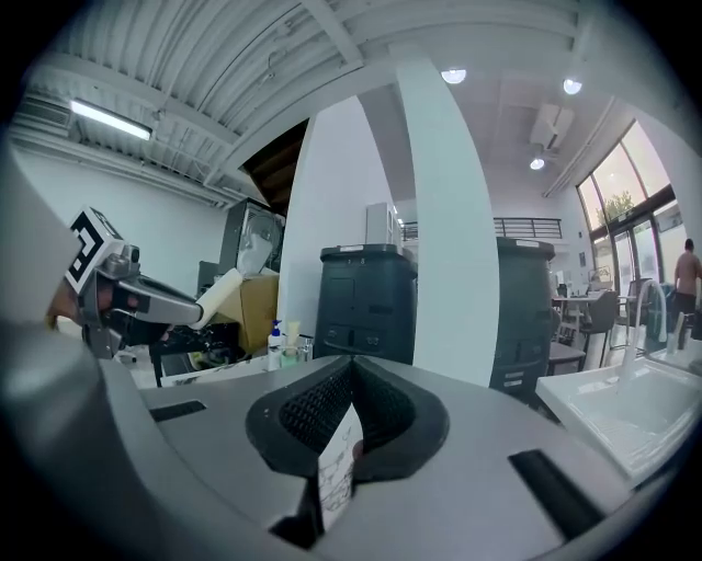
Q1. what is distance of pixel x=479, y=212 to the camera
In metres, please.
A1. I'd say 0.37 m.

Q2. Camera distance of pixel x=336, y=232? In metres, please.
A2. It's about 1.47 m away.

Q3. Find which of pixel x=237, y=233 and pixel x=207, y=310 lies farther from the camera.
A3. Pixel x=237, y=233 sits farther back.

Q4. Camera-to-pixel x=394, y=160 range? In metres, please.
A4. Looks like 3.92 m.

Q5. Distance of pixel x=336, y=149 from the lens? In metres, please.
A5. Close to 1.43 m.

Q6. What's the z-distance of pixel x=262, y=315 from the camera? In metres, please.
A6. Roughly 0.96 m.

